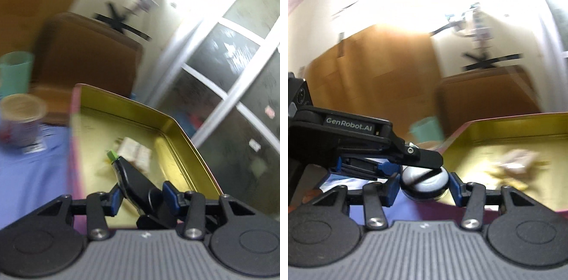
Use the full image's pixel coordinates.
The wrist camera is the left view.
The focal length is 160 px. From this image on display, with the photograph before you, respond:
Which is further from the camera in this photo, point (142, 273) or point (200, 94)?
point (200, 94)

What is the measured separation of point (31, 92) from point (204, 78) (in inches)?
22.49

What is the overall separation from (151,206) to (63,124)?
27.1 cm

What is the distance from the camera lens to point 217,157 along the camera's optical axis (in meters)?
0.50

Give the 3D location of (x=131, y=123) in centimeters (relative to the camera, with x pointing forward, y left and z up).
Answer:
(45.3, 2.2, 4.7)

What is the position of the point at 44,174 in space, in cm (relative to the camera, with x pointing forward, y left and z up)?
(19.9, 13.8, -4.9)

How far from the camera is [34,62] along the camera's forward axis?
0.32 m

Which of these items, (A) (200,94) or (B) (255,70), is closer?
(B) (255,70)

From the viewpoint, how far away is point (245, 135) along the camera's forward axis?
431 mm

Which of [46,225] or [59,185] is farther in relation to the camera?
[59,185]

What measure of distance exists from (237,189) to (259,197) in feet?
0.29

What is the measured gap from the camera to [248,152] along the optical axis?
0.43m

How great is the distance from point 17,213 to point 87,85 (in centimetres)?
28.6

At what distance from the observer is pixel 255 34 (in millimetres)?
377

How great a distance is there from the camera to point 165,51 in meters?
0.58

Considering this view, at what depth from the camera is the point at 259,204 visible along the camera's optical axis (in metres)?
0.39

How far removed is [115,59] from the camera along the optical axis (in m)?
0.46
